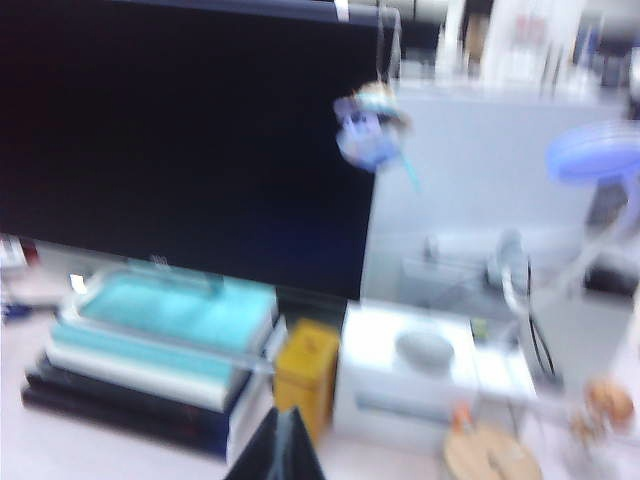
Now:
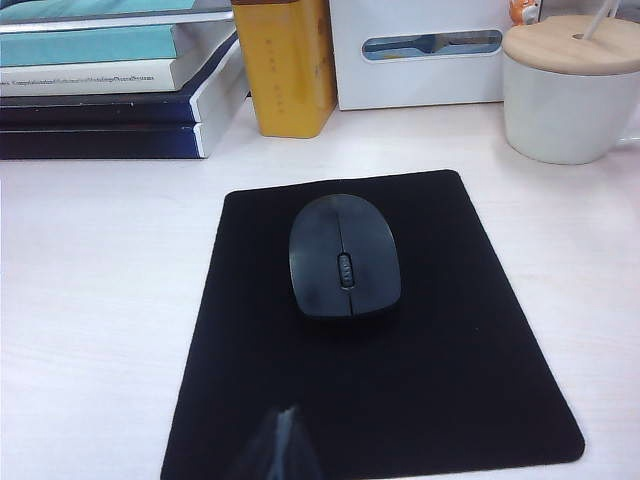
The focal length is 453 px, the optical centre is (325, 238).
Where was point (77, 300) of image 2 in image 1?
out of view
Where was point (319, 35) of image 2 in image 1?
[328, 394]
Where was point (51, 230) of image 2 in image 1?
out of view
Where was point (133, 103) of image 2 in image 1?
[190, 416]
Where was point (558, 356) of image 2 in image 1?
out of view
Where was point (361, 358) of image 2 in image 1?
out of view
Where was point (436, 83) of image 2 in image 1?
[403, 435]
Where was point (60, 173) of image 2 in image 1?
[122, 453]
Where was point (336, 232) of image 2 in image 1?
out of view
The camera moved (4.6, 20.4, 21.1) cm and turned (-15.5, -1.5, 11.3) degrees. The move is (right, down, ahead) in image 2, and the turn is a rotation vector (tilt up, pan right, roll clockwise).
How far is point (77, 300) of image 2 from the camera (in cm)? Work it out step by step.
In image 1: out of view, so can't triangulate
Depth by eye ≈ 28.7 cm
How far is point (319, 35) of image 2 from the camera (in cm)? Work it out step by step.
In image 1: (328, 394)
Lens distortion: small
Corrected for the turn = (328, 394) rotated by (15.5, 1.5, -11.3) degrees = (357, 262)
Shift in y = 262 - 35 = 227 px
Pixels from centre = 262 - 238 = 24 px
Depth = (focal length * move down - pixels from centre * move ahead) / shift = (453 * 20.4 - 24 * 21.1) / 227 = (9241.2 - 506.4) / 227 = 8734.8 / 227 = 38.5 cm
